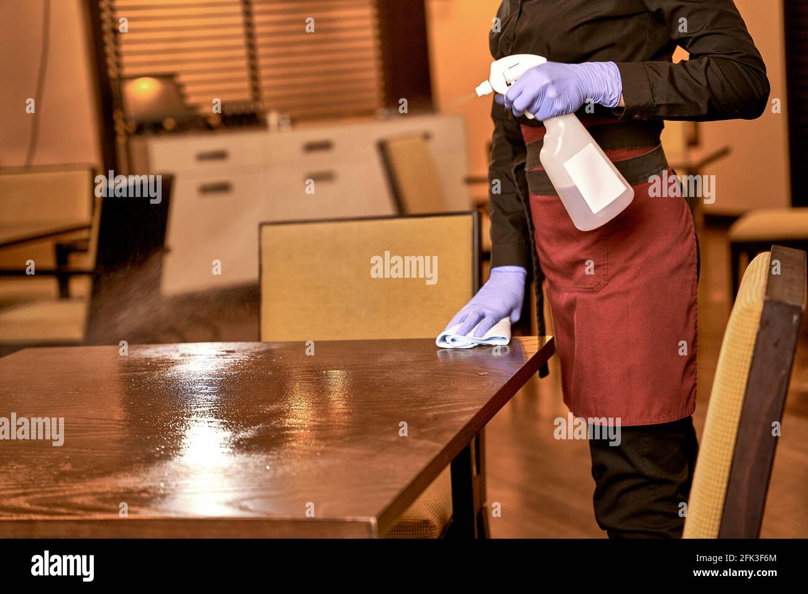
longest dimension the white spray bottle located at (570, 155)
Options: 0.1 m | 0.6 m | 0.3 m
0.3 m

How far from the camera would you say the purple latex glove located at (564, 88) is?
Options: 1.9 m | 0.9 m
1.9 m

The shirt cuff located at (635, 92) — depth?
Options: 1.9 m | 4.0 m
1.9 m

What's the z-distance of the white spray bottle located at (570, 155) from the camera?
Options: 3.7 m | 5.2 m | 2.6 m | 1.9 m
1.9 m

